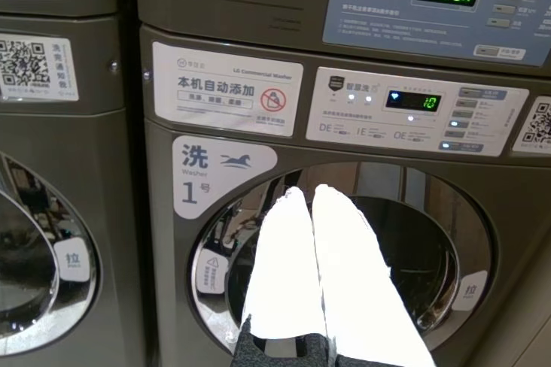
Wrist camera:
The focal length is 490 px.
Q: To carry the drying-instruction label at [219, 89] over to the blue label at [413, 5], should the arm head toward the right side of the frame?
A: yes
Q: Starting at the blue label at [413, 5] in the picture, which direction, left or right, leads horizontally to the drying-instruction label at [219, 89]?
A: left
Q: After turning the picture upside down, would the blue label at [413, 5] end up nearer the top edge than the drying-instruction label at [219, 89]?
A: no
